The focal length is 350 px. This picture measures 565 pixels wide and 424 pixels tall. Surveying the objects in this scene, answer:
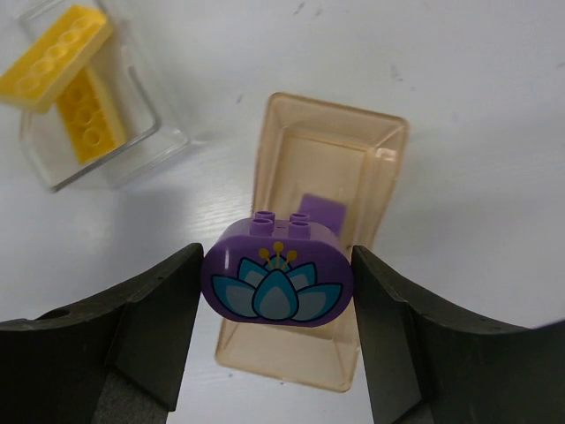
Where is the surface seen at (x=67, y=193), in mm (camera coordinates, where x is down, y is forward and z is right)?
(-13, 266, -173)

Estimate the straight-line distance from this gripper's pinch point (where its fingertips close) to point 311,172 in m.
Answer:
0.120

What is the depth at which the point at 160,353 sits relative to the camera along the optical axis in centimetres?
9.9

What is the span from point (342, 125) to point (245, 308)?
0.137 meters

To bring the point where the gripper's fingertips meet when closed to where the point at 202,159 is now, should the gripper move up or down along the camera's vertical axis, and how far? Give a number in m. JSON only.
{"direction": "up", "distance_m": 0.057}

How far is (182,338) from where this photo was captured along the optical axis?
11.9cm

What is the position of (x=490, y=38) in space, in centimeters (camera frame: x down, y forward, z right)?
(-12.6, 25.3, 14.8)

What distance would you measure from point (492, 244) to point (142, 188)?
0.875 feet

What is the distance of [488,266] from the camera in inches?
10.09

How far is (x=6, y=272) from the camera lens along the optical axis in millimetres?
269

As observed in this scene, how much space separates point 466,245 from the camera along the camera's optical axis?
257 millimetres

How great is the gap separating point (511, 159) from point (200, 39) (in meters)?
0.249

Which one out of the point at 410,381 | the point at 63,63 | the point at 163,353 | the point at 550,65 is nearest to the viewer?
the point at 410,381

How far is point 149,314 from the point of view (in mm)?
92

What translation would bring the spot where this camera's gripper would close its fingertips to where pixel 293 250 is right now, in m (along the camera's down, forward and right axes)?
(-0.003, -0.012, 0.007)

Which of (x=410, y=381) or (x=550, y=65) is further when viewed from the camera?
(x=550, y=65)

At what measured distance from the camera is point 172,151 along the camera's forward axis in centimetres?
26.3

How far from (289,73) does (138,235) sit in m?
0.168

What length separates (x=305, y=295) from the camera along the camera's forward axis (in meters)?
0.141

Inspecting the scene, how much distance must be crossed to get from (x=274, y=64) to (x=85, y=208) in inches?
7.16

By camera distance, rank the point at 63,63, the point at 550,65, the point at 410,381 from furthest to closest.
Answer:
the point at 550,65
the point at 63,63
the point at 410,381

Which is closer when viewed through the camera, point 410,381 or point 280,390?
point 410,381

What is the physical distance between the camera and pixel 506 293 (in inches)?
10.09

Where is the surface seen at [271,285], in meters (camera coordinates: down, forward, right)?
(0.031, 0.141, -0.008)

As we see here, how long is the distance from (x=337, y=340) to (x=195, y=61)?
0.237m

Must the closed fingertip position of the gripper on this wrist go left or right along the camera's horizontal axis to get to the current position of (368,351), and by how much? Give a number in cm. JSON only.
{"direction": "right", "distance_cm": 3.2}

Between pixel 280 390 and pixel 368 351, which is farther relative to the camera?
pixel 280 390
